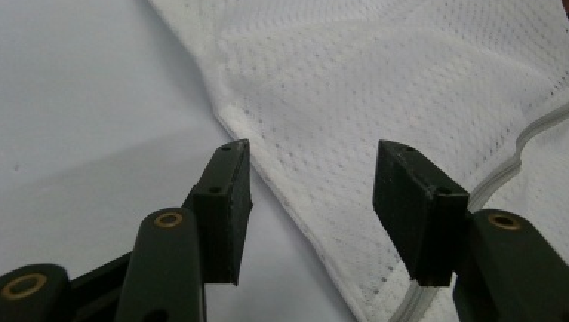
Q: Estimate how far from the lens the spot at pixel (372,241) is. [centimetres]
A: approx. 14.8 centimetres
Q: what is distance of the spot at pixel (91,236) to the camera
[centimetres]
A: approx. 10.6 centimetres
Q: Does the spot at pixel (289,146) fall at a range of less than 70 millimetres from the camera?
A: no
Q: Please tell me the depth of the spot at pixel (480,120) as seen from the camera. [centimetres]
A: approx. 21.1 centimetres
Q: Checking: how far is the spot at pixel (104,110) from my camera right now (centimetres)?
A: approx. 12.2 centimetres
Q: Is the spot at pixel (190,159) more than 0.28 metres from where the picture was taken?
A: no
